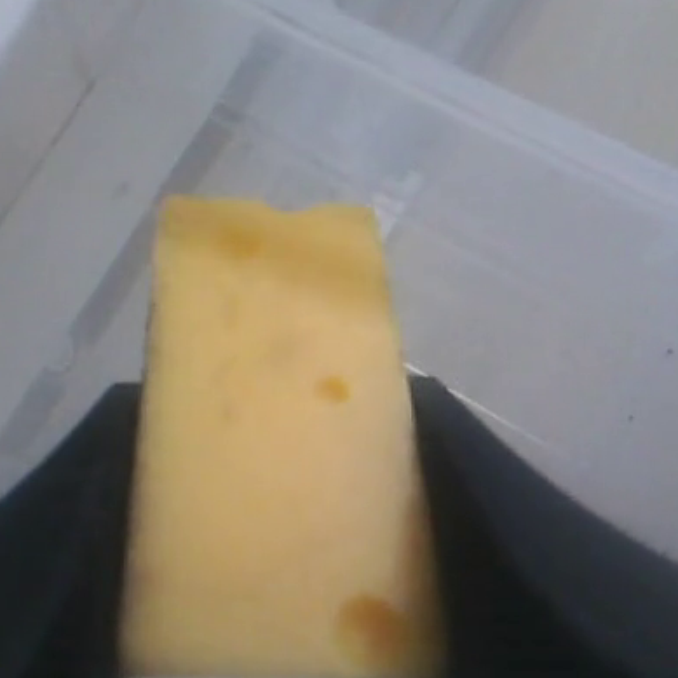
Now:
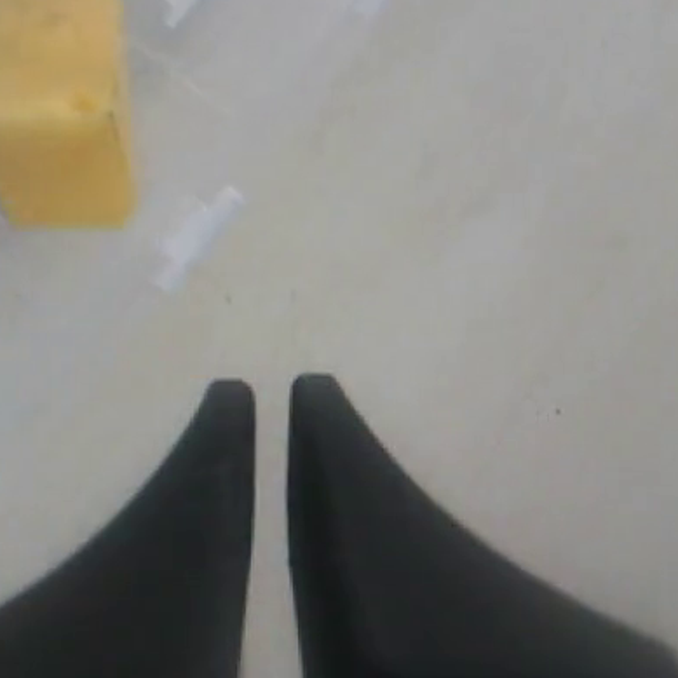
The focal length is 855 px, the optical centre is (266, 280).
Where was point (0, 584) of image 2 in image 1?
out of view
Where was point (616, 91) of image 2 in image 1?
out of view
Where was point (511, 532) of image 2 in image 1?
out of view
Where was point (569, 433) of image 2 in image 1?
out of view
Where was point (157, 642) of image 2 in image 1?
on the gripper
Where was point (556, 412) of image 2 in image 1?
out of view
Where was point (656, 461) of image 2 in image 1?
out of view
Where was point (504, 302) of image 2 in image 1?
out of view
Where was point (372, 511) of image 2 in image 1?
on the gripper
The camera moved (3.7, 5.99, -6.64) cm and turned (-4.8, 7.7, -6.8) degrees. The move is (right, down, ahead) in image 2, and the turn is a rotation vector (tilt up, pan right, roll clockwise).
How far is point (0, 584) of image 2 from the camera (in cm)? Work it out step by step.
Same point in image 1: out of view, so can't triangulate
Depth ≈ 36.1 cm
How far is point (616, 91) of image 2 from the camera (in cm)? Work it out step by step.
Same point in image 1: out of view, so can't triangulate
Depth ≈ 37.8 cm
